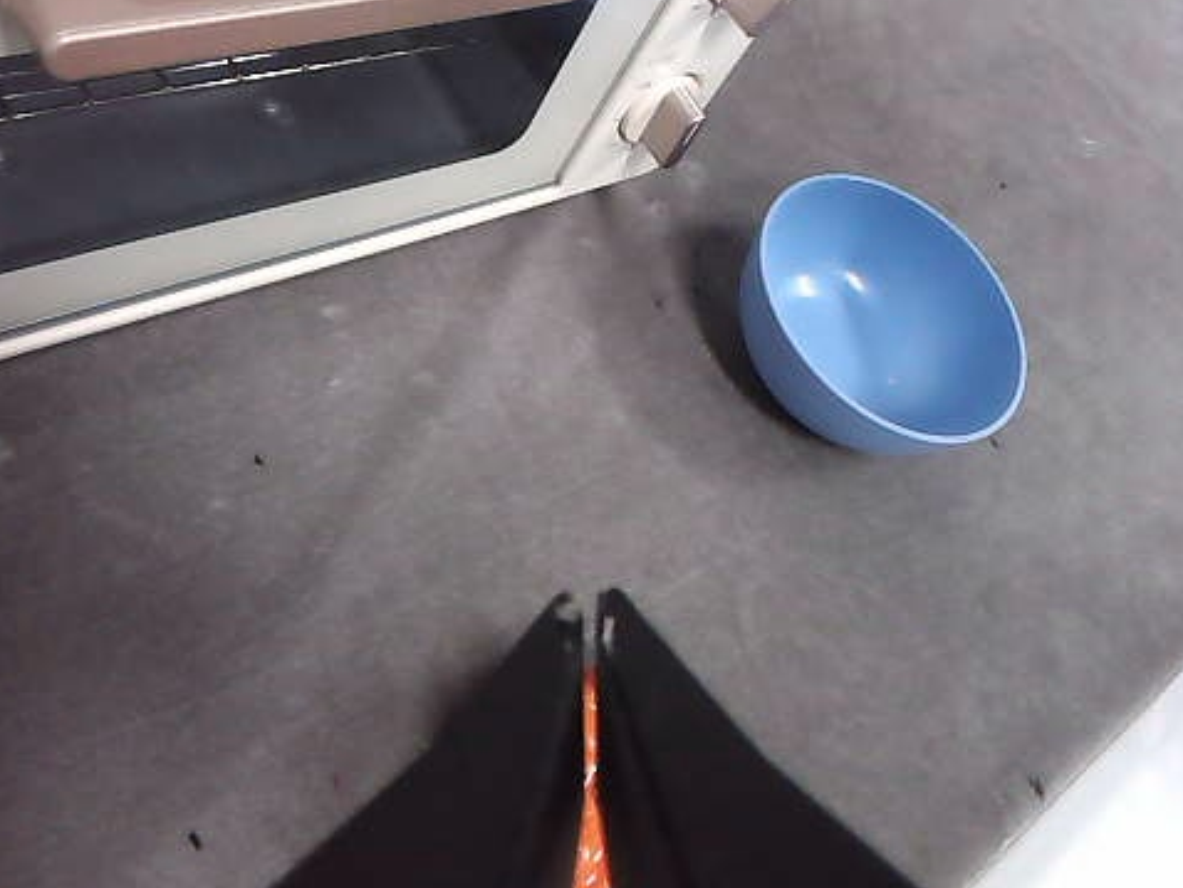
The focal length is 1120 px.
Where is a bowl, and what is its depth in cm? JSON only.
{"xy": [882, 330], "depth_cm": 53.8}
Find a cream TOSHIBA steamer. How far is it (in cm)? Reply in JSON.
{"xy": [152, 40], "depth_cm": 22.8}
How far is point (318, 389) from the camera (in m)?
0.414
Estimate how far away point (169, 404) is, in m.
0.389
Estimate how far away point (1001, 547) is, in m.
0.510
